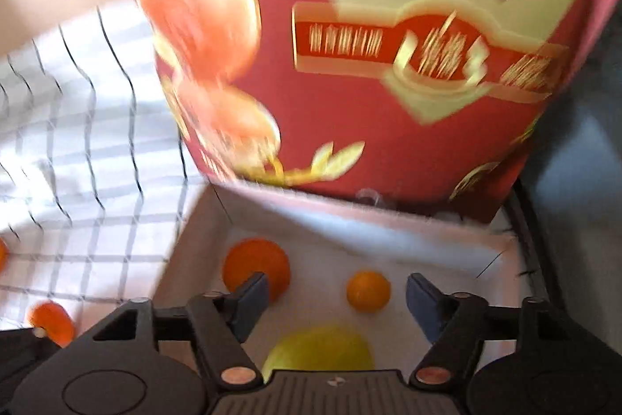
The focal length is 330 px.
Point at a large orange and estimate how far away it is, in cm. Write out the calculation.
Position in the image: (255, 254)
Edge pixels: (225, 259), (290, 276)
Size in pixels = sqrt((290 - 225)^2 + (276 - 259)^2) = 67 px
Physical size: about 4.4 cm
Distance = focal length * physical size / size in pixels = 330 * 4.4 / 67 = 21.7 cm
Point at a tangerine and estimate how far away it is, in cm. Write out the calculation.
Position in the image: (368, 288)
Edge pixels: (346, 291), (390, 291)
Size in pixels = 390 - 346 = 44 px
Physical size: about 2.9 cm
Distance = focal length * physical size / size in pixels = 330 * 2.9 / 44 = 21.8 cm
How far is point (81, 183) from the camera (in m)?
0.246
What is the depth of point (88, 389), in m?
0.042
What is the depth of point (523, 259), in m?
0.231
